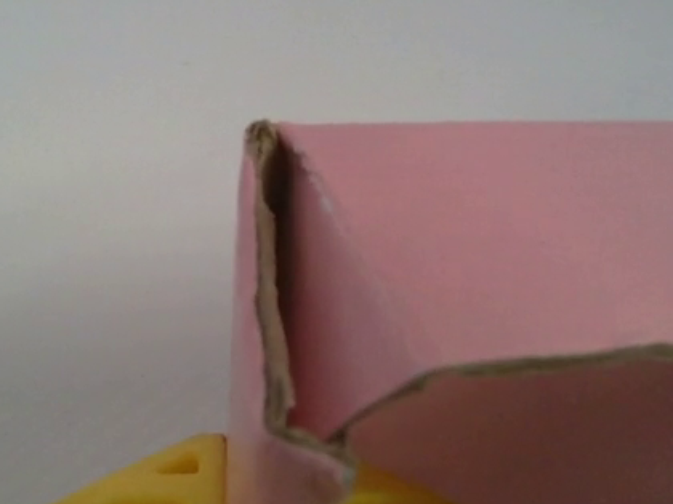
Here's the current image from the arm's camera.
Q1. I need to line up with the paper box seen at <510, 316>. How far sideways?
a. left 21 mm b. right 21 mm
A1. b

